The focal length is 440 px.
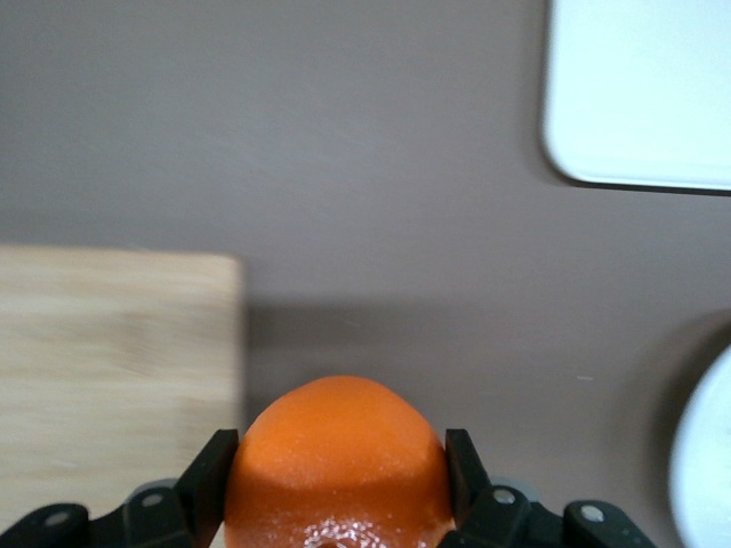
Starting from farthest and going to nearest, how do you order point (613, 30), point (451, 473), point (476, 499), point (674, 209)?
point (674, 209) → point (613, 30) → point (451, 473) → point (476, 499)

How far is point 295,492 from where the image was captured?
130 millimetres

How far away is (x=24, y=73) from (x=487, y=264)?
0.29m

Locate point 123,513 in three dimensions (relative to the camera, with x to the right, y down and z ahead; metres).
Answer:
(-0.059, 0.057, 0.106)

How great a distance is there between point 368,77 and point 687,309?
0.28m

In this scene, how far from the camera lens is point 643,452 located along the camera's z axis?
1.083 feet

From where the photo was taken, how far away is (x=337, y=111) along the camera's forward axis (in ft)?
0.88

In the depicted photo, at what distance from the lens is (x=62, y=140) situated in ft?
0.81

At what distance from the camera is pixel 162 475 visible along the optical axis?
257 mm

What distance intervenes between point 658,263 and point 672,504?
18.8 centimetres

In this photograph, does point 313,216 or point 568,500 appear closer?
point 313,216

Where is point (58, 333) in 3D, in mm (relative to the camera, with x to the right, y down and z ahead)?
(-169, 30, 240)

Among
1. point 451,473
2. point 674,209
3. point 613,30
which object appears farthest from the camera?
point 674,209

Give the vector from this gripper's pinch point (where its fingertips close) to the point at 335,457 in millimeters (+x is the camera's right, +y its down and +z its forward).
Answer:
(0, -8, -30)

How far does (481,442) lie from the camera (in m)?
0.31

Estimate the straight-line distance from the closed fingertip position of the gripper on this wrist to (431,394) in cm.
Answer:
14.4

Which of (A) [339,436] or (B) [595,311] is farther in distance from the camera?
(B) [595,311]

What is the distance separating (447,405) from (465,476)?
18.3 cm

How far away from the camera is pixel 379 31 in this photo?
10.60 inches

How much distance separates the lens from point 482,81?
11.13 inches

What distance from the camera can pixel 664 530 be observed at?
341 millimetres

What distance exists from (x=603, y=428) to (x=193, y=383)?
0.939 feet

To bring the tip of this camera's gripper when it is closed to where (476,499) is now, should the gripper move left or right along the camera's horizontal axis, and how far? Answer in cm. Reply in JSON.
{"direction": "right", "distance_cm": 3.7}

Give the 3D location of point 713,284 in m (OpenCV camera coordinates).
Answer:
(0.256, 0.004, 0.326)

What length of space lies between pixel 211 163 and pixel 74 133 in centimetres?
7.5

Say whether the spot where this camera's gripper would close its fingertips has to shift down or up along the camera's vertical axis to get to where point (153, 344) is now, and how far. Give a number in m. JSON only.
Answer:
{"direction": "up", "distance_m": 0.025}

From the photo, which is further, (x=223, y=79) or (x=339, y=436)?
(x=223, y=79)
